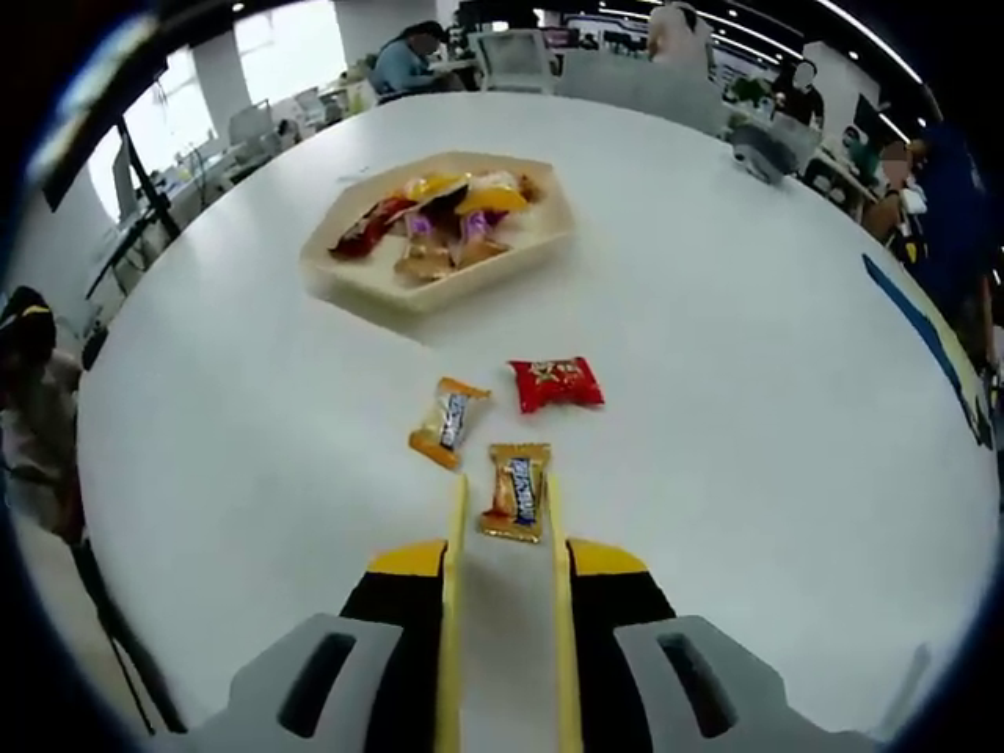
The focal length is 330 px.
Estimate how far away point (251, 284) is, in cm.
23.3
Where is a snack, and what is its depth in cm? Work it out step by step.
Location: (441, 432)
Edge pixels: (430, 458), (464, 384)
Size in pixels = sqrt((464 - 430)^2 + (458 - 384)^2) = 81 px
Real size: about 4.0 cm
Distance = focal length * real size / size in pixels = 330 * 4.0 / 81 = 16.3 cm
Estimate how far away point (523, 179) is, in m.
0.25
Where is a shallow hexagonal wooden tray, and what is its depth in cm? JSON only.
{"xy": [524, 231], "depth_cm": 23.2}
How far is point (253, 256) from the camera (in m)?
0.26
